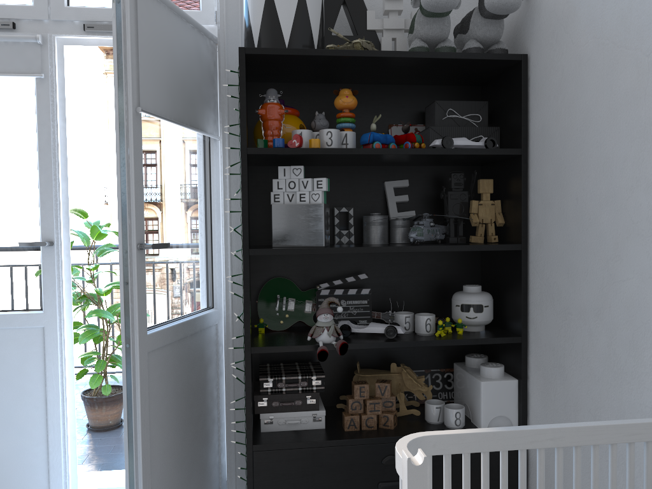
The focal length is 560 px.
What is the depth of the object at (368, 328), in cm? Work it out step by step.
Opposite edges: (339, 328), (405, 331)
Real size: about 21.9 cm
Apparent size = sqrt((405 - 339)^2 + (331 - 328)^2) = 66 px
Depth = focal length * real size / apparent size = 560 * 21.9 / 66 = 185.8 cm
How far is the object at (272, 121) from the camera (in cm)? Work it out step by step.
Opposite edges: (268, 88), (278, 138)
Real size: about 16.0 cm
Apparent size = sqrt((278 - 268)^2 + (138 - 88)^2) = 51 px
Depth = focal length * real size / apparent size = 560 * 16.0 / 51 = 175.7 cm
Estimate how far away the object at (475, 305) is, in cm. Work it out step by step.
Opposite edges: (472, 284), (472, 331)
Real size: about 16.3 cm
Apparent size = 331 - 284 = 47 px
Depth = focal length * real size / apparent size = 560 * 16.3 / 47 = 194.2 cm
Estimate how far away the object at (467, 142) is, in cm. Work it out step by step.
Opposite edges: (431, 142), (497, 142)
Real size: about 21.7 cm
Apparent size = 497 - 431 = 66 px
Depth = focal length * real size / apparent size = 560 * 21.7 / 66 = 184.1 cm
